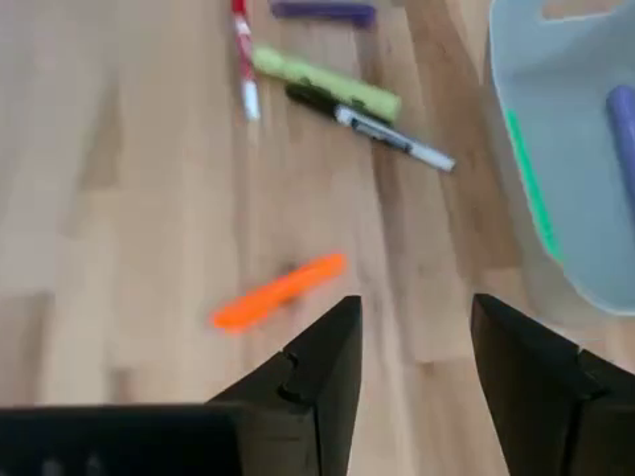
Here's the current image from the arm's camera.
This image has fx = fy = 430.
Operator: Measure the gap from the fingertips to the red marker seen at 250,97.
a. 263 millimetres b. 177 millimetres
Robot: a.
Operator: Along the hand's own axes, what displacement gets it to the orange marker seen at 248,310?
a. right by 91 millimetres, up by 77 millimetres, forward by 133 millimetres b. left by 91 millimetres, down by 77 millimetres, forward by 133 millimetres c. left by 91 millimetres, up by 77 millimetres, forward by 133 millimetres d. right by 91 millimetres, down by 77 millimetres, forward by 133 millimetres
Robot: b.
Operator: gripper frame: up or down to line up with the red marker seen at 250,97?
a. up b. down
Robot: a.
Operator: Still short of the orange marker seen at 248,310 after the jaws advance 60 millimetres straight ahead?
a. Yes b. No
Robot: a.
